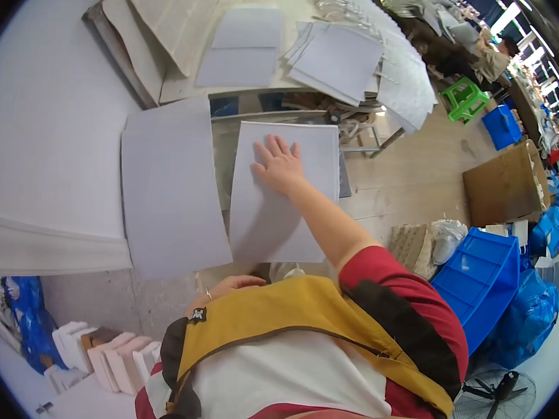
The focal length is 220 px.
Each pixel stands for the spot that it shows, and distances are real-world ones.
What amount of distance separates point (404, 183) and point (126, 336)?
236.5 centimetres

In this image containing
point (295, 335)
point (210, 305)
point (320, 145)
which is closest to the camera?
point (295, 335)

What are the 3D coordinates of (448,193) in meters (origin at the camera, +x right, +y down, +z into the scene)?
(1.804, -0.159, 1.760)

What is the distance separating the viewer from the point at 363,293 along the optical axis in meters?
0.228

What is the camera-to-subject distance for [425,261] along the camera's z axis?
1.025 meters

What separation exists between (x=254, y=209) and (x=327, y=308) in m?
0.324

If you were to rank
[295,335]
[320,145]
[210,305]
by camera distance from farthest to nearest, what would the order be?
[320,145]
[210,305]
[295,335]

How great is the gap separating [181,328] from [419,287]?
1.069 feet

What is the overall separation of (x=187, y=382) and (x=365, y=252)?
0.321 m

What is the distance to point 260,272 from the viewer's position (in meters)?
1.170

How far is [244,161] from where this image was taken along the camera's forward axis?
20.84 inches

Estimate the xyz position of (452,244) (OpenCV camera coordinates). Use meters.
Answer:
(1.034, 0.218, 0.965)

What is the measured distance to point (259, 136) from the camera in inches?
21.24

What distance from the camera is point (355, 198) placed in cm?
134.6

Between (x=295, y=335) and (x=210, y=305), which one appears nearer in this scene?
(x=295, y=335)

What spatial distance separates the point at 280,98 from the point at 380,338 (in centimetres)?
123.7

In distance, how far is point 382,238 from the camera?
1.304 metres

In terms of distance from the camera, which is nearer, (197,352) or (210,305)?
(197,352)

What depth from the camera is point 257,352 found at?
208 millimetres

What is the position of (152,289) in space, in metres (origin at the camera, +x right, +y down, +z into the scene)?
(-0.800, 0.508, 1.120)

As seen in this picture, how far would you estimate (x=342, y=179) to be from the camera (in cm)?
54.1

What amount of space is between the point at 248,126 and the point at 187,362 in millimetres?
537
